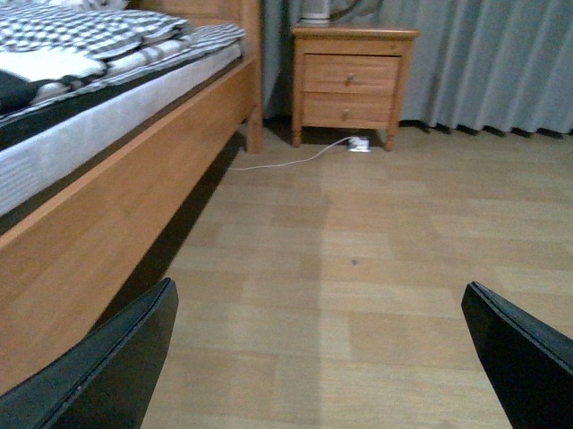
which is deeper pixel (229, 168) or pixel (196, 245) Pixel (229, 168)
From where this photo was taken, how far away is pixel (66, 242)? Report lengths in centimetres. 37.1 centimeters
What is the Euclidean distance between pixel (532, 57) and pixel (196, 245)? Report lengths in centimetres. 166.8 centimeters
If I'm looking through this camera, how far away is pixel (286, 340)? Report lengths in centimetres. 70.5 centimeters
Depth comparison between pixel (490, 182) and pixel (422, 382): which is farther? Pixel (490, 182)
